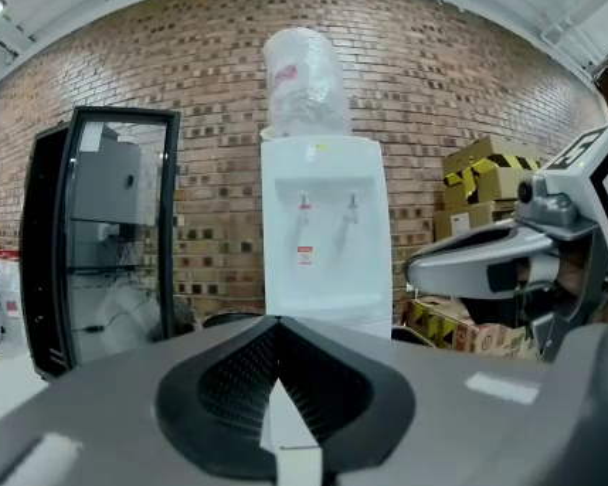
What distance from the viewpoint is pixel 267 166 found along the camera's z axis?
46.0 cm

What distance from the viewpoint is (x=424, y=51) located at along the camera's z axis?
955mm

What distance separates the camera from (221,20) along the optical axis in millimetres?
813

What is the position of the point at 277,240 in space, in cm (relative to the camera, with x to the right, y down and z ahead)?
(-6.0, -0.6, 47.8)

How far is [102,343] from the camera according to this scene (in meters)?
0.47

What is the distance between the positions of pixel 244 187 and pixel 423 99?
41.98 inches

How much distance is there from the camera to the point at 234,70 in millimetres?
837

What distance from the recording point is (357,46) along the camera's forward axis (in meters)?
0.91

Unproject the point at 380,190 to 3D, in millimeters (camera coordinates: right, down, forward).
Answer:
(186, -122, 496)

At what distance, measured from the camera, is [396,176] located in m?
0.94

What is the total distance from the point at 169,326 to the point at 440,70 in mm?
1856

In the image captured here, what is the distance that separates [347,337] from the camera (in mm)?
91

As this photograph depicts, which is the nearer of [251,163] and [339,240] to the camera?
[339,240]

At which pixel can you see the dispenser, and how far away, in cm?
[315,231], 50.6 cm

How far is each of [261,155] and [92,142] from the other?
580 mm

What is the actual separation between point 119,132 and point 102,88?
0.87m

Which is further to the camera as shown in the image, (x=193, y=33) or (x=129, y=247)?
(x=193, y=33)
